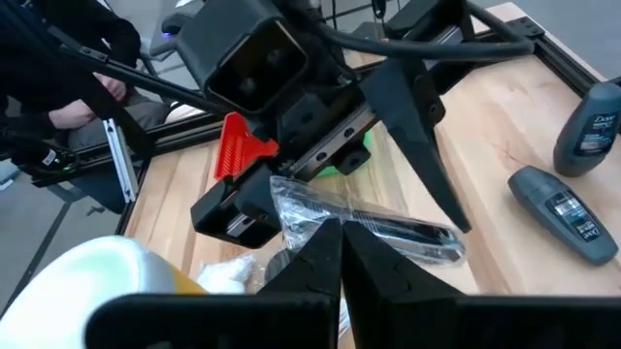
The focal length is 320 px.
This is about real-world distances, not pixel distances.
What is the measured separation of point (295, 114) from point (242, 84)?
3.3 centimetres

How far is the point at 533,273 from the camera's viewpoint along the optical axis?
1.045 feet

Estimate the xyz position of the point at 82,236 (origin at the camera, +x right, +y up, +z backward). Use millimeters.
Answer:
(-1265, -333, -1731)

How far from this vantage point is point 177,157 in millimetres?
616

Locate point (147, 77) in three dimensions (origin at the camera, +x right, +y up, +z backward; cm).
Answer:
(-27.0, 16.4, -51.7)

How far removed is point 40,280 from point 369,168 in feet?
1.244

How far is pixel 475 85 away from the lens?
0.509m

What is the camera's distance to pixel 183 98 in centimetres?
54.4

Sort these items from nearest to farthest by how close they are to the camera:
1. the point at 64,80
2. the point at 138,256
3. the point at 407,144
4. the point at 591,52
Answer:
the point at 407,144 < the point at 138,256 < the point at 64,80 < the point at 591,52

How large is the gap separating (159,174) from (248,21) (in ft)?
1.760

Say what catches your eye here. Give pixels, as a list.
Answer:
- clear wrapper (388, 230)

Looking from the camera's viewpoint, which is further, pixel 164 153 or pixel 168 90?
pixel 164 153

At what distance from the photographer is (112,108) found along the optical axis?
549mm

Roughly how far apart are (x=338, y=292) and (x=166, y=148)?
64.6cm

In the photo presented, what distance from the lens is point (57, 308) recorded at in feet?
0.620

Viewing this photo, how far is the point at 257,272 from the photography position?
1.320 feet

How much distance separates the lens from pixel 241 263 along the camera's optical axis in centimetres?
38.9

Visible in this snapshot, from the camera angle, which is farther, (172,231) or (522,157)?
(172,231)
